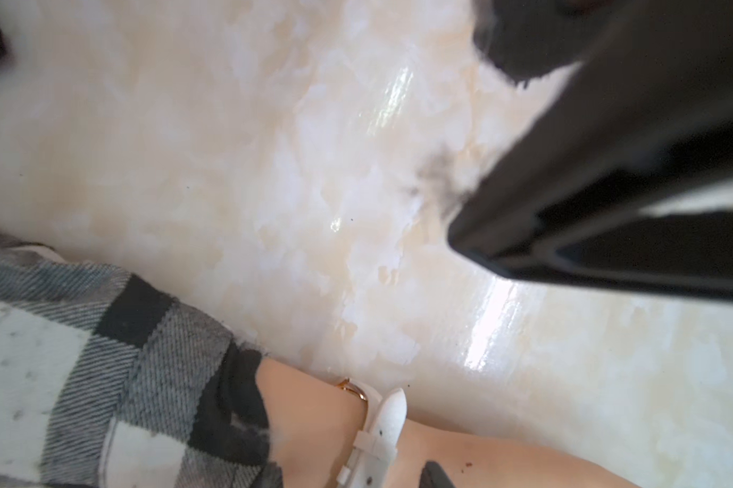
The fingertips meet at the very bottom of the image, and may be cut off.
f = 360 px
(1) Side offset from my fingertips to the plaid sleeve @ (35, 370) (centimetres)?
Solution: left: 8cm
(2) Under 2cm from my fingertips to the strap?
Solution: yes
